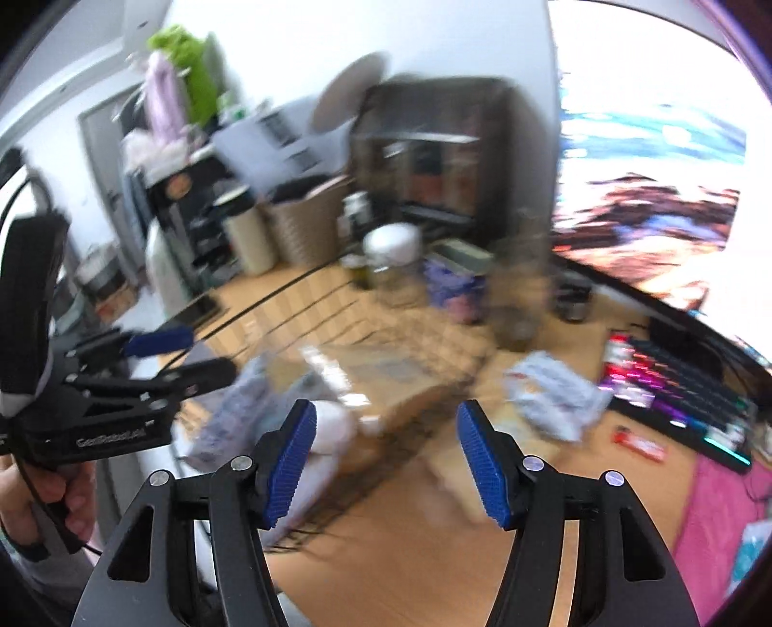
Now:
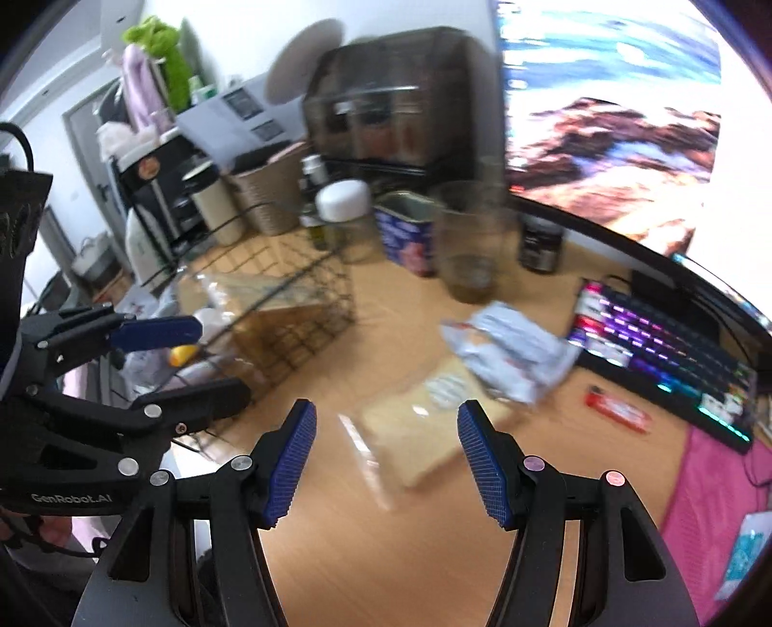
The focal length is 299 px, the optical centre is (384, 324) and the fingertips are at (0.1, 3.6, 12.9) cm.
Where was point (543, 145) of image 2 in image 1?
[591, 211]
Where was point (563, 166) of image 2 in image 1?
[606, 231]
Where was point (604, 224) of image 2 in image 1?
[634, 283]
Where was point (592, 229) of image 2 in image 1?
[624, 287]
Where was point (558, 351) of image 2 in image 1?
[592, 396]
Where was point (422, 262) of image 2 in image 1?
[469, 311]
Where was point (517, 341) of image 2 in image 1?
[561, 389]
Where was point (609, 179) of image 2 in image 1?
[644, 246]
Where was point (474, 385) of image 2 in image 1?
[527, 429]
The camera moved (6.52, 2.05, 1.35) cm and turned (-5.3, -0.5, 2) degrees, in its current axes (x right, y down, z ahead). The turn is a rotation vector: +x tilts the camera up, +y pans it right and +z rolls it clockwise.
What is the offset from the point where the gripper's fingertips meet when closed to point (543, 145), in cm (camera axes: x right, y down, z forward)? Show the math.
In image 1: (591, 211)
Lens distortion: too large to triangulate
Depth: about 21.6 cm
Right of the camera: about 15.0 cm
Down from the camera: about -17.0 cm
Offset = (right, down, depth) - fingertips = (15.0, -17.0, 21.6) - (0.1, 3.6, 12.9) = (14.9, -20.6, 8.7) cm
Would the fingertips close on that exact spot? no
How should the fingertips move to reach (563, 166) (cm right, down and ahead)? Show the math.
In image 1: (606, 231)
Lens distortion: too large to triangulate
Depth: about 21.5 cm
Right of the camera: about 17.0 cm
Down from the camera: about -15.0 cm
Offset = (right, down, depth) - fingertips = (17.0, -15.0, 21.5) - (0.1, 3.6, 12.9) = (16.9, -18.6, 8.6) cm
Would the fingertips close on that exact spot? no
